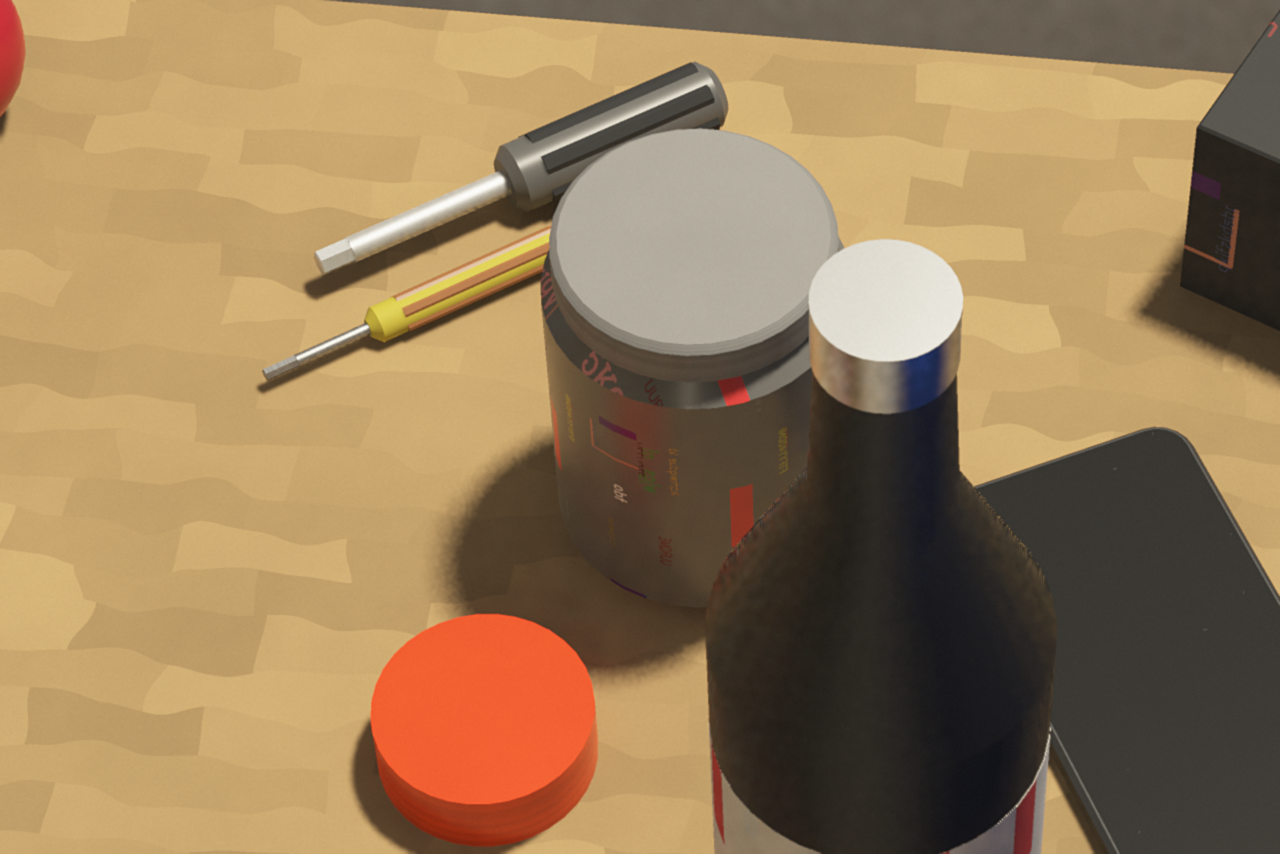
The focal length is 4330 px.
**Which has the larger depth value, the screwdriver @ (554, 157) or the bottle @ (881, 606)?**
Measured from the camera, the farther of the screwdriver @ (554, 157) and the bottle @ (881, 606) is the screwdriver.

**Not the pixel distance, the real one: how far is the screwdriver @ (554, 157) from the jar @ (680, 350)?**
A straight line from the screwdriver @ (554, 157) to the jar @ (680, 350) would be 17.3 cm long.

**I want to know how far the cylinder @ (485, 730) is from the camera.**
Relative to the camera, the cylinder @ (485, 730) sits at a depth of 111.7 cm.

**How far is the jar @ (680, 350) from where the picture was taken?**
Along the camera's viewing axis, the jar @ (680, 350) is 107.0 cm out.

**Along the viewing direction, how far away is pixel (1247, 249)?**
The distance from the camera to pixel (1247, 249) is 119.0 cm.

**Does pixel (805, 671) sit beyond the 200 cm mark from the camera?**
No.

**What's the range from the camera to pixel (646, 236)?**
Pixel (646, 236) sits 109.1 cm from the camera.

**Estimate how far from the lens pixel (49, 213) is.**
Judging by eye, pixel (49, 213) is 125.2 cm from the camera.

